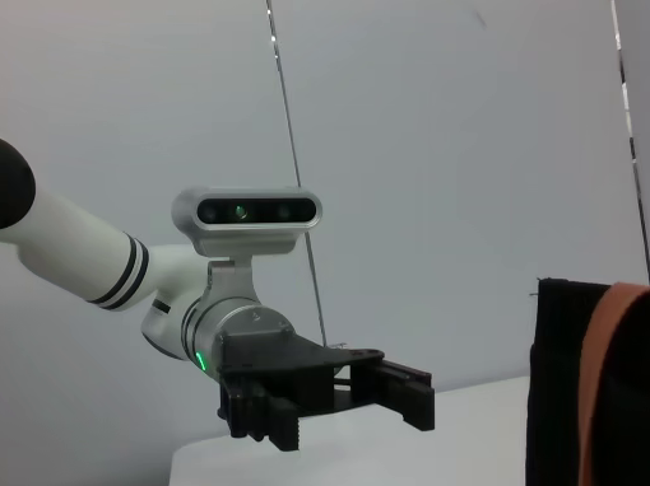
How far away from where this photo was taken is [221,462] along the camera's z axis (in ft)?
2.759

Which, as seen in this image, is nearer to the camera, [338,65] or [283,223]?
[283,223]

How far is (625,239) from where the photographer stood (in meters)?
0.963

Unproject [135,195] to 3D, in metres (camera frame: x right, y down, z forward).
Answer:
(-0.212, -0.054, 0.859)

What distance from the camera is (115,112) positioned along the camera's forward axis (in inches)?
33.32

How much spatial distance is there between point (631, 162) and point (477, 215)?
0.661 feet

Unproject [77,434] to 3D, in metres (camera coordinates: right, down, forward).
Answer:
(-0.282, 0.218, 0.877)

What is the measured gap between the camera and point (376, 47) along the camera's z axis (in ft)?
2.910

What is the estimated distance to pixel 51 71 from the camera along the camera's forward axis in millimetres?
831

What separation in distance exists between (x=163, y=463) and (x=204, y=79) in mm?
445

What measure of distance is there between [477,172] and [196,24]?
367 mm

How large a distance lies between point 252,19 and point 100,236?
39.3cm

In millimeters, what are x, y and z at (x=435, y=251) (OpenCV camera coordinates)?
(132, 10, 927)

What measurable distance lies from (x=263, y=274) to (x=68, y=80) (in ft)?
0.997

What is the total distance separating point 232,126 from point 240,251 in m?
0.367

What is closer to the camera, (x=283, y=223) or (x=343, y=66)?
(x=283, y=223)

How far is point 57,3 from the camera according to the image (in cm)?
82.5

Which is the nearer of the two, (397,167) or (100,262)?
(100,262)

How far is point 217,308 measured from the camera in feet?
1.775

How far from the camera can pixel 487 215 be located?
93.3cm

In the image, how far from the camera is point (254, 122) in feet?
2.863
